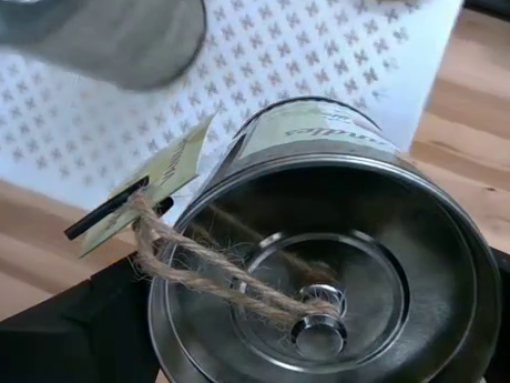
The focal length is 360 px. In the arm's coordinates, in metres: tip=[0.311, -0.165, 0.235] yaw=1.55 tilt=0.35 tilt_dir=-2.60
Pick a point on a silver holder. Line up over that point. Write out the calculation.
Silver holder: at (326, 273)
Going straight down, the gripper lands at: (318, 245)
Error right in the image ≈ 0.005 m
Error up in the image ≈ 0.000 m
Image right, in the arm's axes = (cos(yaw), sin(yaw)) = (cos(1.55), sin(1.55)) = (0.021, 1.000)
Image up, in the arm's axes = (-sin(yaw), cos(yaw)) = (-1.000, 0.021)
Move = error right · image right + error up · image up = 0.005 · (0.021, 1.000) + 0.000 · (-1.000, 0.021) = (0.000, 0.005) m
Goal = tip + move = (0.311, -0.165) + (0.000, 0.005) = (0.311, -0.160) m
Distance to move = √(0.000² + 0.005²) = 0.005 m
Lined up already (within 0.02 m)? 0.005 < 0.02, so yes
